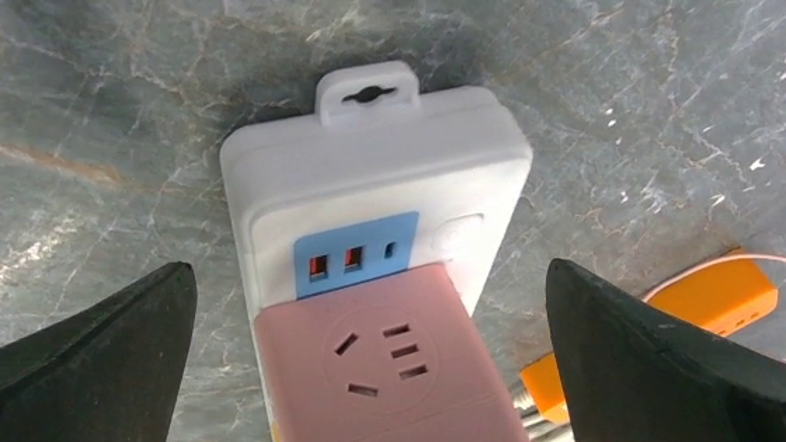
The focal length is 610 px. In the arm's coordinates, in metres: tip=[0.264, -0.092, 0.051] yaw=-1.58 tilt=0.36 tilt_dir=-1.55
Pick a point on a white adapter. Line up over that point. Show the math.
White adapter: at (376, 183)
Where the gripper would land: (351, 236)
Gap right in the picture ≈ 0.008 m
Gap up in the picture ≈ 0.017 m
Picture right, in the arm's axes = (cos(yaw), sin(yaw)) = (cos(-1.58), sin(-1.58)) = (-0.009, -1.000)
Picture up, in the arm's axes = (-sin(yaw), cos(yaw)) = (1.000, -0.009)
Move = gap right × picture right + gap up × picture up = 0.008 × (-0.009, -1.000) + 0.017 × (1.000, -0.009) = (0.017, -0.008) m
Goal = tip + move = (0.264, -0.092) + (0.017, -0.008) = (0.281, -0.100) m
Distance to move = √(0.017² + (-0.008)²) = 0.019 m
Lined up before moving (within 0.02 m)? 0.019 < 0.02, so yes
